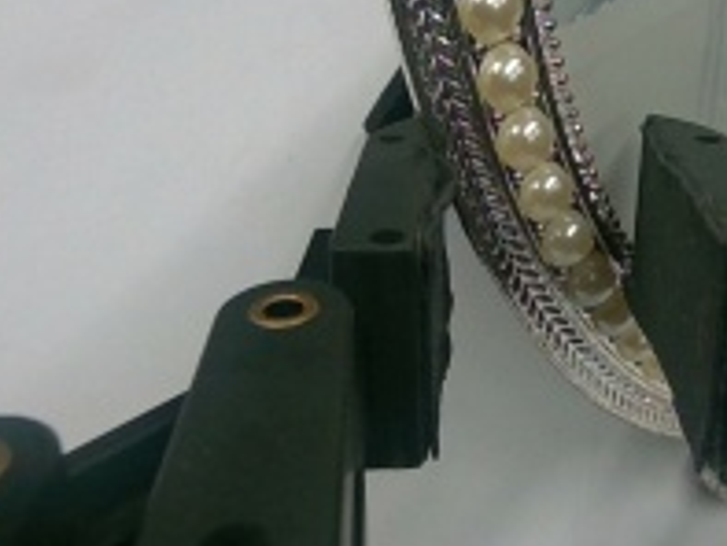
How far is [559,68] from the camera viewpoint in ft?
0.300

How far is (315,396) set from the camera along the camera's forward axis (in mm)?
67

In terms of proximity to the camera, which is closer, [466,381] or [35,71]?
[466,381]

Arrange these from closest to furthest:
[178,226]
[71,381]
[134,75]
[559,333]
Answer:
[559,333] → [71,381] → [178,226] → [134,75]

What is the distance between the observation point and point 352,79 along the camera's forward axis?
23.4 cm

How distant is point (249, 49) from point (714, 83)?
16.2cm

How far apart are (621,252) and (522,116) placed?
0.024 m

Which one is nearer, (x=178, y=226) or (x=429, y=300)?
(x=429, y=300)

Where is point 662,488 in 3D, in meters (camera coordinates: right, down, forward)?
(0.057, 0.042, 0.149)

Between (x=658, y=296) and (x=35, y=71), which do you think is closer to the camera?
(x=658, y=296)

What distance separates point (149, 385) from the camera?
177mm

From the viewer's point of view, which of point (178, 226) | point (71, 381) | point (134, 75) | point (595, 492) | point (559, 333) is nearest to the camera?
point (559, 333)

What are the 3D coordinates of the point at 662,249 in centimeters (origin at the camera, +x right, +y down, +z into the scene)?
(3.5, -0.3, 9.1)

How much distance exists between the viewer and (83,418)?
17.4cm

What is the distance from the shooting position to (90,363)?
0.183 meters

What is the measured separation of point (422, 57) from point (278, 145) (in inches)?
5.17

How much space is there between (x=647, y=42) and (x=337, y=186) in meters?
0.109

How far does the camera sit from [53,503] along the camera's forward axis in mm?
64

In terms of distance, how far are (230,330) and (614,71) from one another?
6.4cm

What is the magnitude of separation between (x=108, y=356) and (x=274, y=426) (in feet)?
0.419

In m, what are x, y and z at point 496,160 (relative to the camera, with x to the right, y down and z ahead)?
(0.016, -0.013, 0.094)

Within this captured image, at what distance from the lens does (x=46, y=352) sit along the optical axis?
186mm

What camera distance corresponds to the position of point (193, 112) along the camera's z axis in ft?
0.757
